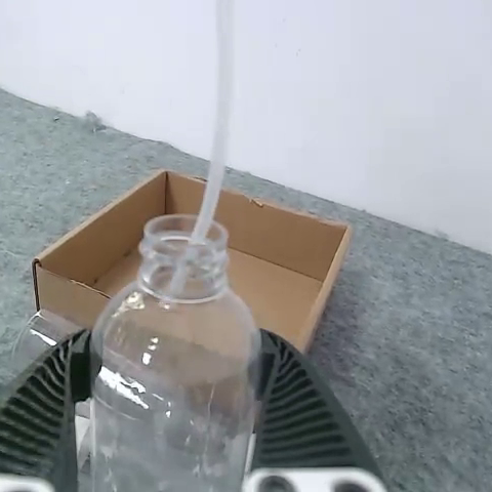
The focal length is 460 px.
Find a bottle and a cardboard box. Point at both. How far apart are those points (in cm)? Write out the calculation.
Bottle: pixel (175, 349), depth ~ 11.2 cm
Cardboard box: pixel (287, 253), depth ~ 35.4 cm
Gap in the image plane ~ 8.6 cm
Depth gap = 35.4 - 11.2 = 24.2 cm
Straight-line distance = sqrt(gap in the image plane**2 + depth gap**2) = sqrt(8.6**2 + 24.2**2) = 25.7 cm
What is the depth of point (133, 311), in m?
0.12
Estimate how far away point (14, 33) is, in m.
0.59
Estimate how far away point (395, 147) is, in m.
0.42
